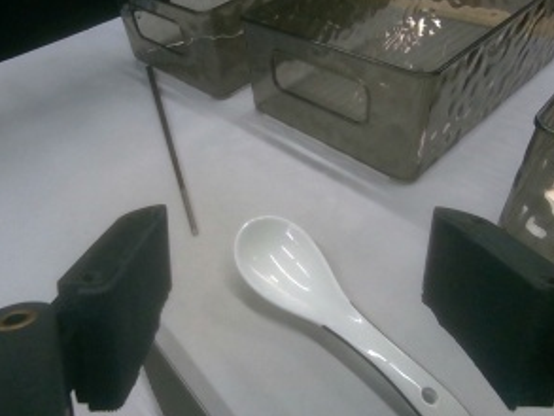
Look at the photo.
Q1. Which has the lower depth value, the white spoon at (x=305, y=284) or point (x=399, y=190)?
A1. the white spoon at (x=305, y=284)

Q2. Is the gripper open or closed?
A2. The gripper is open.

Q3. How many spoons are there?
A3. One spoon

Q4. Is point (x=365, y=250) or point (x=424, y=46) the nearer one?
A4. point (x=365, y=250)

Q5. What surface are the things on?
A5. They are on a white surface, like a tabletop.

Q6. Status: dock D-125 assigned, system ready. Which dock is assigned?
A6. The assigned dock is D-125.

